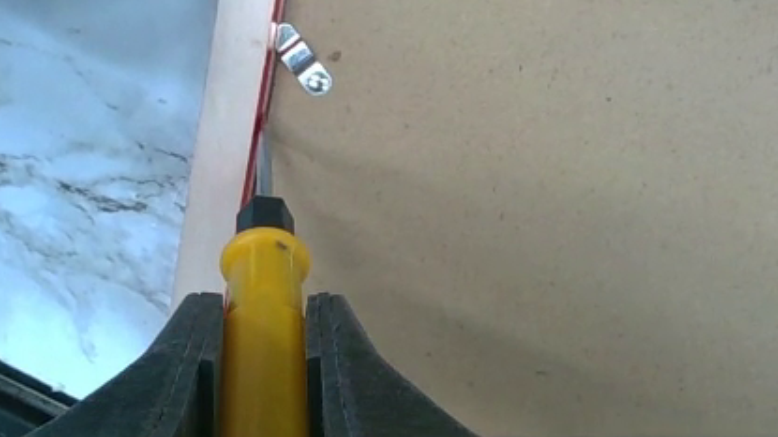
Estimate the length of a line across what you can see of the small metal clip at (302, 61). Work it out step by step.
True size ~ 2.3 cm
Opposite edges: (276, 29), (327, 93)
Size in the image = sqrt((327 - 276)**2 + (93 - 29)**2) = 82 px
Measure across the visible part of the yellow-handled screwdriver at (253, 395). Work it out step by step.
True size ~ 1.1 cm
Opposite edges: (218, 395), (306, 395)
Size in the image = 306 - 218 = 88 px
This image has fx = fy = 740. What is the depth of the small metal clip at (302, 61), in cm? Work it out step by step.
Depth = focal length * true size / size in the image = 740 * 2.3 / 82 = 20.8 cm
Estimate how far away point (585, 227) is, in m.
0.204
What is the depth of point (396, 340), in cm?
22.0
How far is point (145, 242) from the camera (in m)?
0.233
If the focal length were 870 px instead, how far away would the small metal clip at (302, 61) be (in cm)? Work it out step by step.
Depth = focal length * true size / size in the image = 870 * 2.3 / 82 = 24.4 cm
